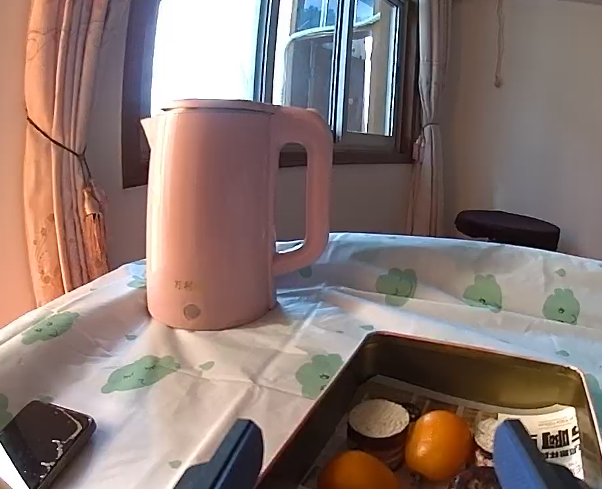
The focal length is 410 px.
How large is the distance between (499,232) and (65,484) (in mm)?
2095

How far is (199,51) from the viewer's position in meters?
1.240

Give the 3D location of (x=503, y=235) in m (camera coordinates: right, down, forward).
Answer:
(1.031, -0.077, 1.903)

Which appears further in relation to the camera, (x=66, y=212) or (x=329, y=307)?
(x=66, y=212)

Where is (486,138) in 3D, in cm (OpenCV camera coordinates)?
(115.2, -73.4, 236.6)

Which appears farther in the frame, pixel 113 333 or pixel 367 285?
pixel 367 285

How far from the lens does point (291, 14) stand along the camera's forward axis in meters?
1.552

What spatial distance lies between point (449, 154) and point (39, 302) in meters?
2.443

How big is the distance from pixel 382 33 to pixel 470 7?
2.406 ft

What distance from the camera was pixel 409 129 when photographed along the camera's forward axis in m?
2.308

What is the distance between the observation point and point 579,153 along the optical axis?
200.5 centimetres

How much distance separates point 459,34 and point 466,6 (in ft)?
0.754

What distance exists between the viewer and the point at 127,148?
3.314 ft

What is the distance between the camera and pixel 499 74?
2.228 meters

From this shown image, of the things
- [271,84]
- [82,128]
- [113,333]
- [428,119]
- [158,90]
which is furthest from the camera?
[428,119]

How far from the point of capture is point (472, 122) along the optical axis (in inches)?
94.53

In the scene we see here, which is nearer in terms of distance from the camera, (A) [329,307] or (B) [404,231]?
(A) [329,307]

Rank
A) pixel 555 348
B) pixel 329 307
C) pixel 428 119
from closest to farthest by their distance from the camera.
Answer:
1. pixel 555 348
2. pixel 329 307
3. pixel 428 119

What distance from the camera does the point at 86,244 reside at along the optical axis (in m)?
0.838

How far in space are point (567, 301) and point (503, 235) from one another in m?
1.707

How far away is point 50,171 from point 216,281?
64.9 cm

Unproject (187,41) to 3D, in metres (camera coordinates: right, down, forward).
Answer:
(-0.398, -0.682, 1.189)

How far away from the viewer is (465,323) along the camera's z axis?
0.359m
